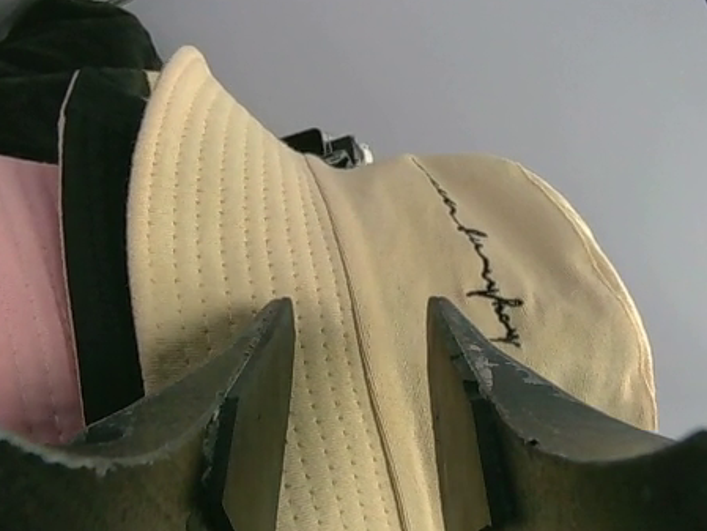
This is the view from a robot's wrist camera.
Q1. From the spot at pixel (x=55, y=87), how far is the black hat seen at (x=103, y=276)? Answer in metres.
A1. around 0.502 meters

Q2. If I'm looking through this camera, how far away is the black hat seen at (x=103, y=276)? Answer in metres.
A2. around 0.146 meters

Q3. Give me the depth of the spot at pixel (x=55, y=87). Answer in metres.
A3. around 0.565 meters

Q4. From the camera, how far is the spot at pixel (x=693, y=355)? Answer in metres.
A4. around 0.740 meters

